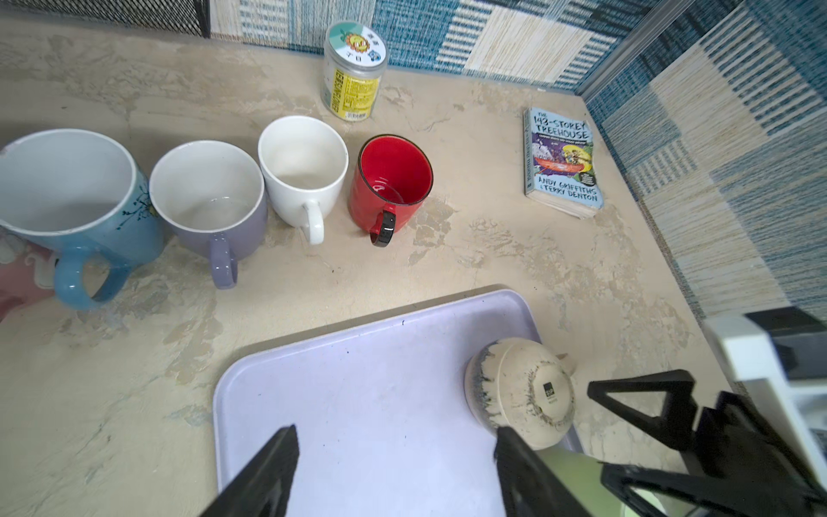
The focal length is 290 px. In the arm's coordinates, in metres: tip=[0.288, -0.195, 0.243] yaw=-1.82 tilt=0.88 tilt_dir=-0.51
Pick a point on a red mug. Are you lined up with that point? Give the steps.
Red mug: at (393, 179)
Where the gripper would land if it went straight down: (326, 387)
Error right in the picture ≈ 0.068 m
Error up in the picture ≈ 0.240 m
Picture right, in the arm's axes = (cos(yaw), sin(yaw)) = (cos(-1.82), sin(-1.82)) = (-0.247, -0.969)
Picture up, in the arm's axes = (-sin(yaw), cos(yaw)) = (0.969, -0.247)
Move = error right · picture right + error up · picture up = 0.068 · (-0.247, -0.969) + 0.240 · (0.969, -0.247) = (0.216, -0.125) m
New position = tip + move = (0.288, -0.195) + (0.216, -0.125) = (0.504, -0.320) m
Distance to move = √(0.216² + (-0.125)²) = 0.250 m
Lined up (within 0.02 m)? 0.250 ≥ 0.02, so no
